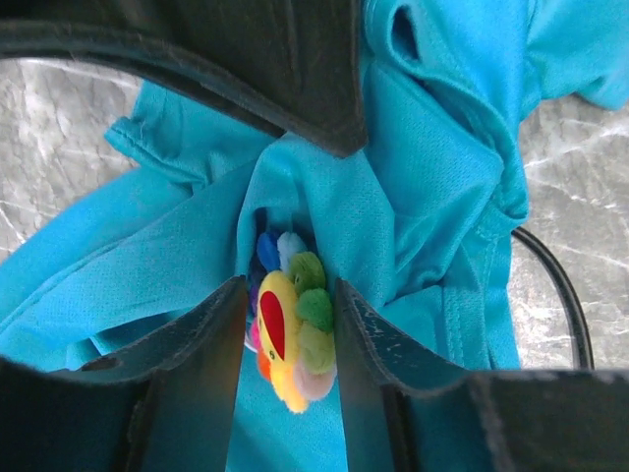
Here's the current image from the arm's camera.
farther from lens, the surface at column 68, row 233 or the surface at column 466, row 118 = surface at column 68, row 233
more distant: the surface at column 562, row 155 or the surface at column 239, row 332 = surface at column 562, row 155
camera depth of the surface at column 158, row 333 (inches) = 4
the surface at column 369, row 37 depth (inches) = 6
the surface at column 239, row 332 → the surface at column 152, row 359 length (inches) = 2
